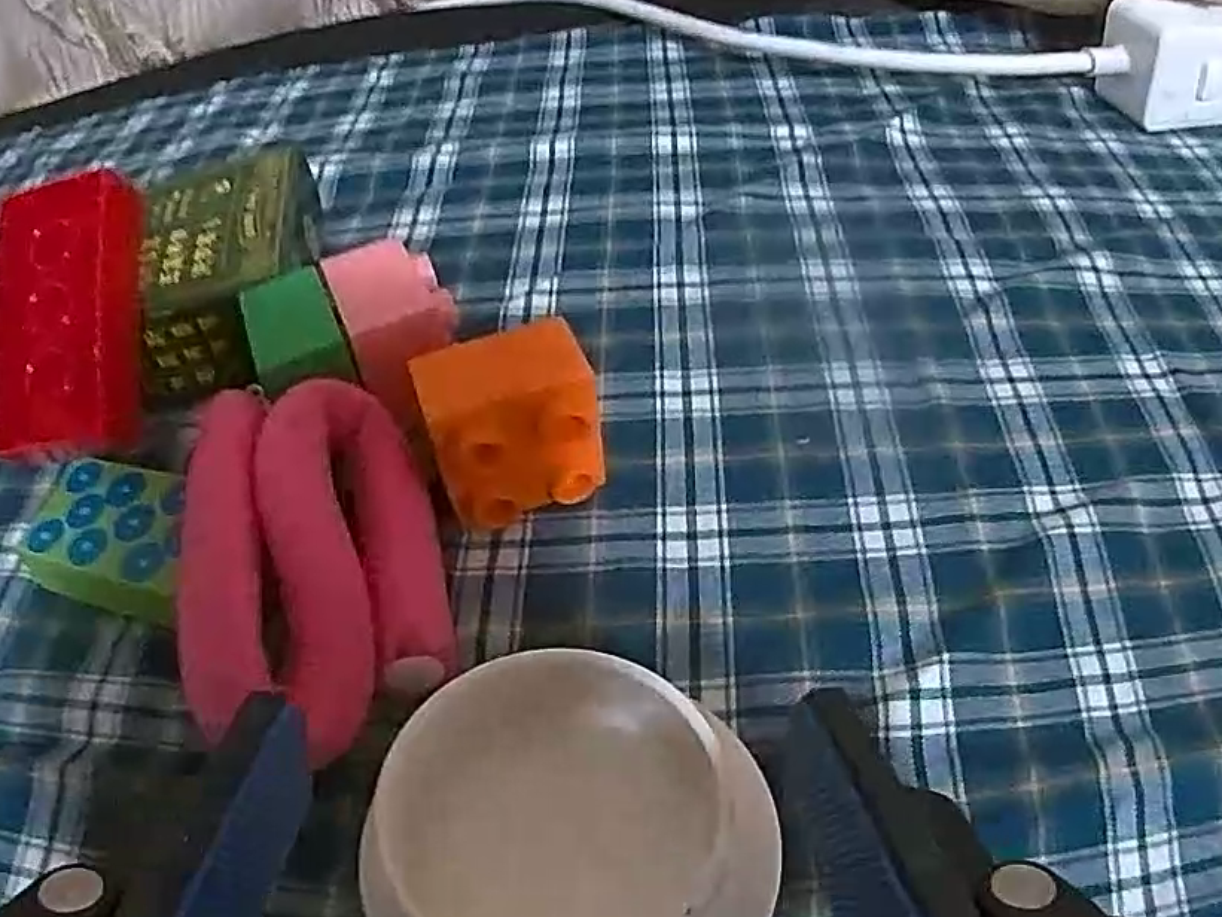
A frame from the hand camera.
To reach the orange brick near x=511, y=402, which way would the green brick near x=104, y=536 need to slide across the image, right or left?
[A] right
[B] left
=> A
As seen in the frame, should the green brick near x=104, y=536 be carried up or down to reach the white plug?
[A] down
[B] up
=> B
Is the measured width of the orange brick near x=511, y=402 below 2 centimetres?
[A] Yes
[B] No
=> B
